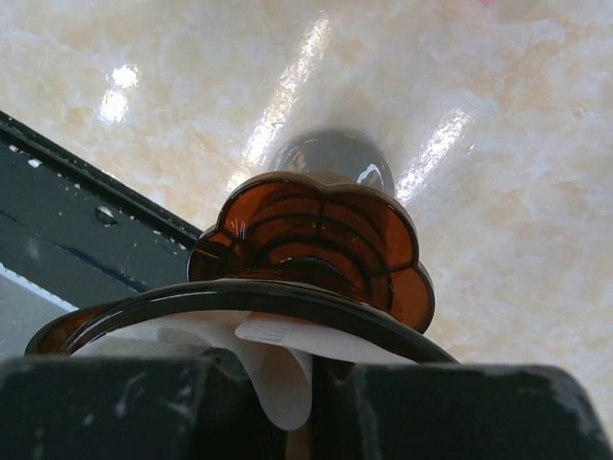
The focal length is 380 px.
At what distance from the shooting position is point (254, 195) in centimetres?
13.0

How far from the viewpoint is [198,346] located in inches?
3.21

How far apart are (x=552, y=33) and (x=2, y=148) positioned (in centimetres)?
38.9

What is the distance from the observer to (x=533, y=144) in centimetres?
24.2

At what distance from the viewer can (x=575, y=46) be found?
21.7cm

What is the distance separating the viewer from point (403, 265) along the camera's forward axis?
0.13m

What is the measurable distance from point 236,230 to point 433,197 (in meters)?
0.17

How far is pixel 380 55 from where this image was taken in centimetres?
23.3

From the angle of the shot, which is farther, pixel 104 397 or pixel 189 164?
pixel 189 164

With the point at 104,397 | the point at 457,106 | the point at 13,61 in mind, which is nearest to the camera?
the point at 104,397

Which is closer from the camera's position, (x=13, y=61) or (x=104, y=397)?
(x=104, y=397)

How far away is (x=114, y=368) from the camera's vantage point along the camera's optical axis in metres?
0.03

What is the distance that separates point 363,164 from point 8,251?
31.4 centimetres

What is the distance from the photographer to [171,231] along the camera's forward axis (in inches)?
12.04

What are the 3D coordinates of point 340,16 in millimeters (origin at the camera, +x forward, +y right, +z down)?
(227, 20, -128)

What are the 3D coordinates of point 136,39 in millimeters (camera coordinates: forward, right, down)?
(248, -112, -125)

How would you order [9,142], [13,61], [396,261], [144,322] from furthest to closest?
1. [9,142]
2. [13,61]
3. [396,261]
4. [144,322]

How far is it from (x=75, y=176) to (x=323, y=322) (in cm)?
29.1

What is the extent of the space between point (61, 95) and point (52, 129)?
28 mm

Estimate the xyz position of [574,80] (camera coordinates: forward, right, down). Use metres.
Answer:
(0.224, 0.160, -0.089)

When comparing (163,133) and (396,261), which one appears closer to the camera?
(396,261)

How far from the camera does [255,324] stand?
93mm

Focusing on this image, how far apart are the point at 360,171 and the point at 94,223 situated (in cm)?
21.9
